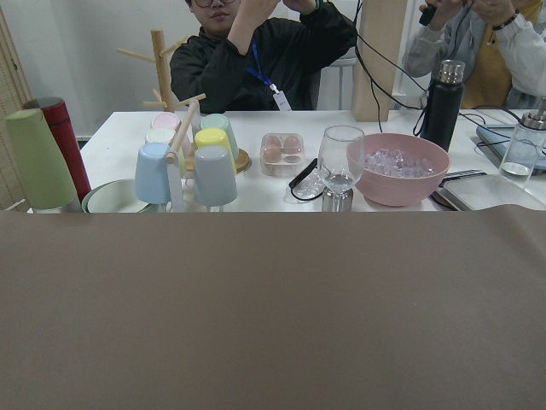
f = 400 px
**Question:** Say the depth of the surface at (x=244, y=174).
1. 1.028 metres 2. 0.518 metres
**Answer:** 1.

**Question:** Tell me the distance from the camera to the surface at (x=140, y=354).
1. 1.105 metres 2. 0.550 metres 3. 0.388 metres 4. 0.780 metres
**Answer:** 3.

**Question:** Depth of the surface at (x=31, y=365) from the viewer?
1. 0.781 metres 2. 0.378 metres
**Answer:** 2.

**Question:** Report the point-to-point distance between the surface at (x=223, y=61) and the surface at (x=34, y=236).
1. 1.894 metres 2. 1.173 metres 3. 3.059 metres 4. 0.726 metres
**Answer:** 4.

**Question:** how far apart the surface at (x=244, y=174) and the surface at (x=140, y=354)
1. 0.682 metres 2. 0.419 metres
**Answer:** 1.

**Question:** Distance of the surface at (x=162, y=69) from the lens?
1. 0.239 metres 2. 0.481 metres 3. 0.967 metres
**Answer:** 3.

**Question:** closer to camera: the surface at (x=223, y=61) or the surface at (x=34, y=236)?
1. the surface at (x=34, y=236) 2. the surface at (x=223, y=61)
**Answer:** 1.

